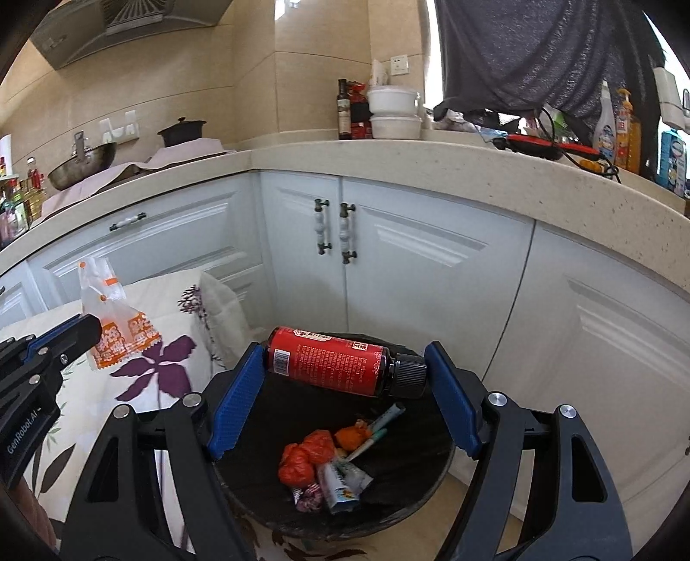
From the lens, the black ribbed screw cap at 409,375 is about 10 cm away.
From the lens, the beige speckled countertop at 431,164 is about 28 cm away.
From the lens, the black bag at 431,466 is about 21 cm away.
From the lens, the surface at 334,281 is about 60 cm away.
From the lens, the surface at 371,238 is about 46 cm away.
